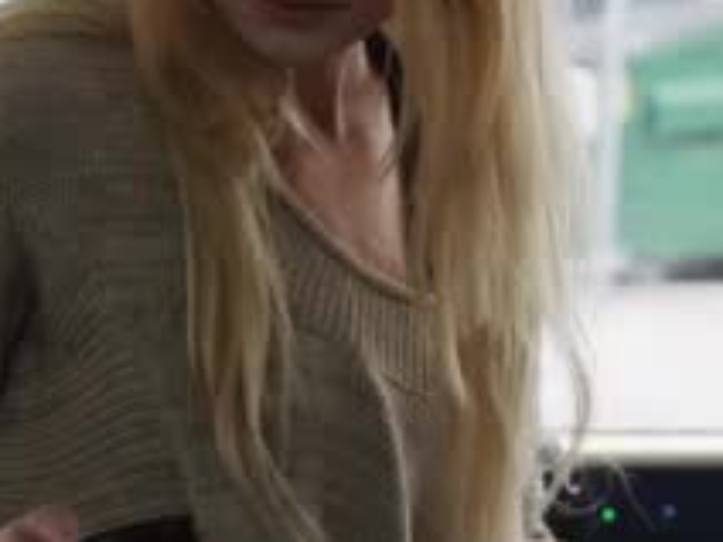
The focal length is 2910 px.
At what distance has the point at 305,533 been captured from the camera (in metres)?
1.57

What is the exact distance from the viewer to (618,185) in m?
3.42

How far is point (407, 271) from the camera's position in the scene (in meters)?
1.71

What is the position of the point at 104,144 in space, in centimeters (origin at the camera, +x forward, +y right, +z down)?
(157, -14, -7)

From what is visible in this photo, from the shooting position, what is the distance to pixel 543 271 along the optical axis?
5.72ft

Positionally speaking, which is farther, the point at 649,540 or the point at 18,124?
the point at 649,540

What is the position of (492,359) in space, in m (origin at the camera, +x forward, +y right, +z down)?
(1.69, 0.08, 0.05)

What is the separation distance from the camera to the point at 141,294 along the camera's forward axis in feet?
5.13

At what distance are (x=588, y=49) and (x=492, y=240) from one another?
1712mm

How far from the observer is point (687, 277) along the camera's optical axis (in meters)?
3.42

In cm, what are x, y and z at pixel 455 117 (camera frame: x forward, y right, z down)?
(170, 5, -9)

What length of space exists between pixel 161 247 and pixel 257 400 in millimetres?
100

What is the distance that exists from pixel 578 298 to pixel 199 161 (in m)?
0.35

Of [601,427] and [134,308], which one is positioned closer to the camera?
[134,308]

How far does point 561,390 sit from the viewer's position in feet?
11.1

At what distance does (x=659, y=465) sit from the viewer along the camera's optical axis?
330 cm

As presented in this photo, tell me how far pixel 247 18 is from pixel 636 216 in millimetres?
1886

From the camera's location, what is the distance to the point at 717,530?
3291 millimetres

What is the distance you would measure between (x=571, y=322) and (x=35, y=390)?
0.38m

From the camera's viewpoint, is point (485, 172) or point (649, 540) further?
point (649, 540)

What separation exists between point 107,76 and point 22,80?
0.17 feet
